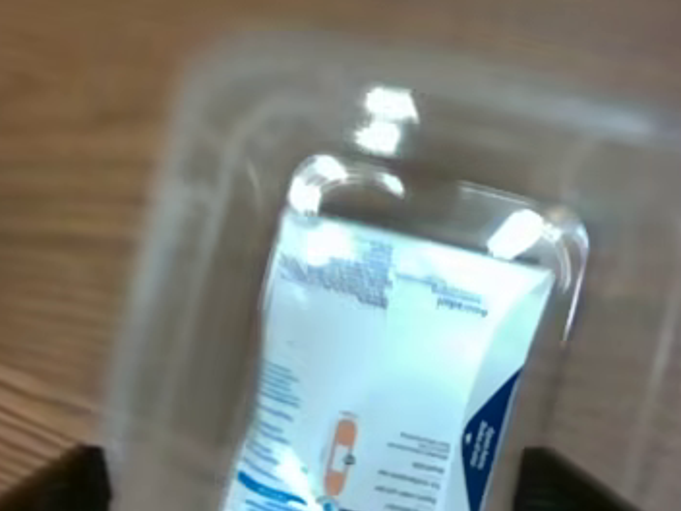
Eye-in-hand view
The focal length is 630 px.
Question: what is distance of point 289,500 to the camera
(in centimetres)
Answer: 19.2 centimetres

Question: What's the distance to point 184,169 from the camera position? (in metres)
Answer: 0.240 metres

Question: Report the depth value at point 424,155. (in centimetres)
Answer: 23.1 centimetres

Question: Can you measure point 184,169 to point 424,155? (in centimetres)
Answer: 9.1 centimetres

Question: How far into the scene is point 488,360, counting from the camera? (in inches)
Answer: 7.3 inches

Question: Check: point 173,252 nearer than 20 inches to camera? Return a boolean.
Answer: True

